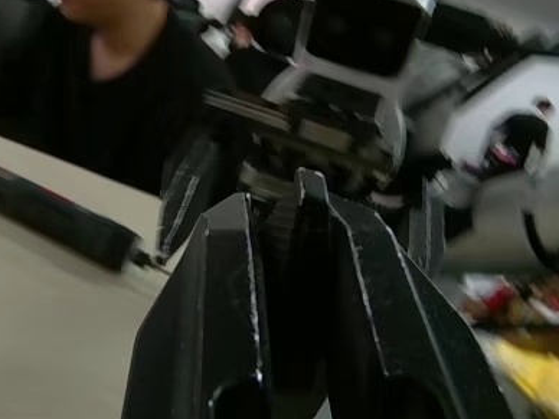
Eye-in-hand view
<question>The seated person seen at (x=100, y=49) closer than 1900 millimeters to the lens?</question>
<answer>Yes</answer>
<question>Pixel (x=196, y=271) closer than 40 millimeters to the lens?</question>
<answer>No</answer>
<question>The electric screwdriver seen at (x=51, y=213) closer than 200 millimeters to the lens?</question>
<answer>No</answer>
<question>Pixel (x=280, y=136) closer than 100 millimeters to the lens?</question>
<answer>No</answer>
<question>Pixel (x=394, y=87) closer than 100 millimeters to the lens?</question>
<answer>No</answer>
